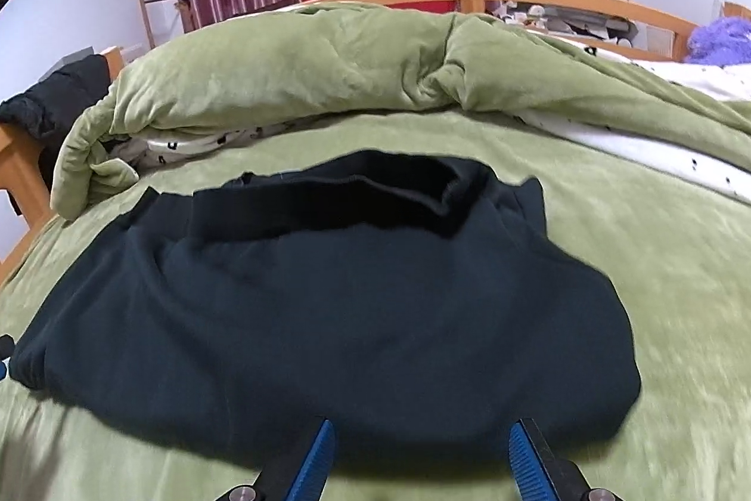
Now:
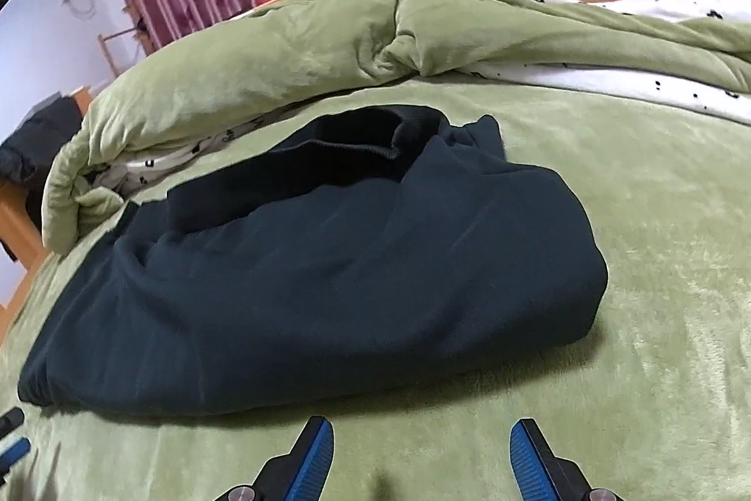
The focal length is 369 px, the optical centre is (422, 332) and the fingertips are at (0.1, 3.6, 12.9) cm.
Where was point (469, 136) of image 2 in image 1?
[516, 201]
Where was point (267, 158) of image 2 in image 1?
[311, 186]
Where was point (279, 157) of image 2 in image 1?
[322, 188]
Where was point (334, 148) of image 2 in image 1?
[382, 191]
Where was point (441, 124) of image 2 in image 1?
[489, 181]
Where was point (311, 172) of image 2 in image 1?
[354, 207]
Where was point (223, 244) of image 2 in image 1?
[250, 266]
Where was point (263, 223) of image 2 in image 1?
[295, 254]
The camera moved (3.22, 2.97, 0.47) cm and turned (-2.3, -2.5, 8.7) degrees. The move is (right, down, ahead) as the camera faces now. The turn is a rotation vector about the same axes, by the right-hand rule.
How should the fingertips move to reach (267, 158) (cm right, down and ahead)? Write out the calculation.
In image 1: (311, 186)
Lens distortion: too large to triangulate
Estimated depth ≈ 25.9 cm
Right of the camera ≈ -12.7 cm
Down from the camera ≈ -14.3 cm
Offset = (right, down, depth) - fingertips = (-12.7, -14.3, 25.9) - (0.1, 3.6, 12.9) = (-12.8, -17.9, 13.0) cm
If I closed now, would that point be between the fingertips? no
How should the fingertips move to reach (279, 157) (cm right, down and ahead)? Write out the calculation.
In image 1: (322, 188)
Lens distortion: too large to triangulate
Estimated depth ≈ 25.8 cm
Right of the camera ≈ -11.6 cm
Down from the camera ≈ -14.1 cm
Offset = (right, down, depth) - fingertips = (-11.6, -14.1, 25.8) - (0.1, 3.6, 12.9) = (-11.7, -17.7, 12.9) cm
If I closed now, would that point be between the fingertips? no
